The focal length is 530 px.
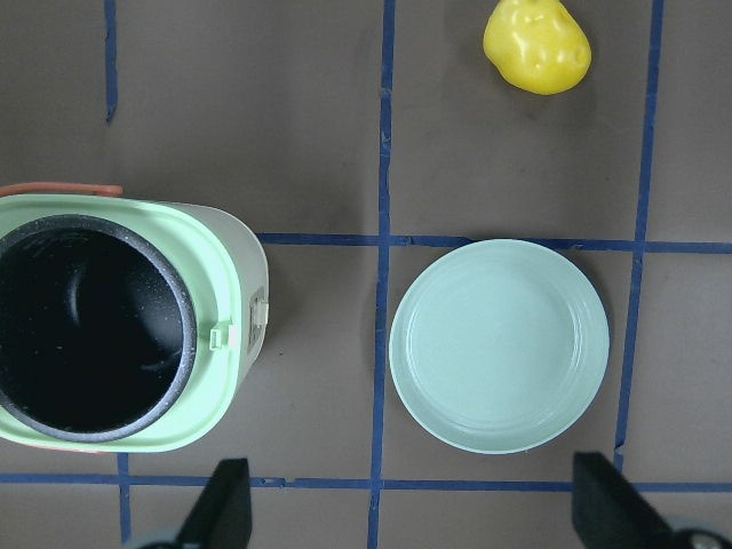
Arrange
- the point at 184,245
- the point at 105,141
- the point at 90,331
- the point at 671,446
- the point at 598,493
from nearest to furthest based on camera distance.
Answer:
the point at 598,493 < the point at 184,245 < the point at 90,331 < the point at 105,141 < the point at 671,446

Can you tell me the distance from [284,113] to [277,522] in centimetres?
39.3

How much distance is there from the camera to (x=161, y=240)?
30.8cm

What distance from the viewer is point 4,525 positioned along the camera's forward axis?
1.723 feet

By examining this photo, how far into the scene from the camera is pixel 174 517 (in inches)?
20.69

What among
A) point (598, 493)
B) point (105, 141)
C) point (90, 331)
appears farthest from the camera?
point (105, 141)

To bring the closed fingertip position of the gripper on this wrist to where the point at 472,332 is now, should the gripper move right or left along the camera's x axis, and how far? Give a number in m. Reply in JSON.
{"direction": "right", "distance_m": 0.085}

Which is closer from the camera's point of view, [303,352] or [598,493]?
[598,493]

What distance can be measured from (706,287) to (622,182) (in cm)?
13.0

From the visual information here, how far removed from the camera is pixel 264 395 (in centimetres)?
50.9

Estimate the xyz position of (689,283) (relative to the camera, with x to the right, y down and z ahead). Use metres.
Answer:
(0.302, 0.008, 0.500)

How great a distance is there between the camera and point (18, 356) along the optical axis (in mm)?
332

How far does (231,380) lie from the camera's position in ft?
1.096

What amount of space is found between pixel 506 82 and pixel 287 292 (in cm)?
27.4

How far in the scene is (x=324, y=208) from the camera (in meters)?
0.488

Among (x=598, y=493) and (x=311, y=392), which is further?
(x=311, y=392)

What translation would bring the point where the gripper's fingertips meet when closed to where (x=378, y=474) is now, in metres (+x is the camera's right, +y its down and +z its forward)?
(-0.002, 0.138, 0.361)

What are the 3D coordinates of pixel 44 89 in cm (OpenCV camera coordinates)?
(-28.9, -16.5, 47.2)

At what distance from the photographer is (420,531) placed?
0.530 metres

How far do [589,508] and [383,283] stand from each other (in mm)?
368

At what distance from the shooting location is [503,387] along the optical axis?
1.646ft

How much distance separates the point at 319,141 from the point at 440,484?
349mm

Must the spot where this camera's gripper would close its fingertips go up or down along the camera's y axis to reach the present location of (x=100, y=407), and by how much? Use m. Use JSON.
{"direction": "down", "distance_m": 0.029}

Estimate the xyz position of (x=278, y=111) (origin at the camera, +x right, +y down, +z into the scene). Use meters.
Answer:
(-0.080, -0.146, 0.476)

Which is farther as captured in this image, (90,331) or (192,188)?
(192,188)

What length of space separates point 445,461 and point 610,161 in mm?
322

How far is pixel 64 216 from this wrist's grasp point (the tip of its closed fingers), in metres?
0.252
